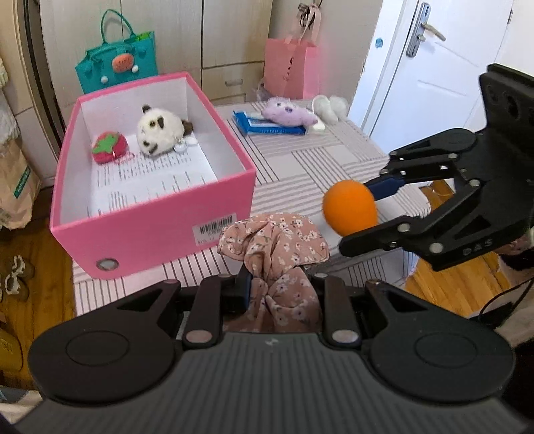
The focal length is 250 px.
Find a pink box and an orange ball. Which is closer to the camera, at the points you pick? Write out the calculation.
Pink box: pixel (143, 235), depth ≈ 21.5 cm
Orange ball: pixel (349, 207), depth ≈ 16.9 cm
Comparison: 16.9 < 21.5
Closer to the camera: orange ball
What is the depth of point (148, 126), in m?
0.334
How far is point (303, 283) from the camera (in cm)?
10.8
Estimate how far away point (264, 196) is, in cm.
36.3
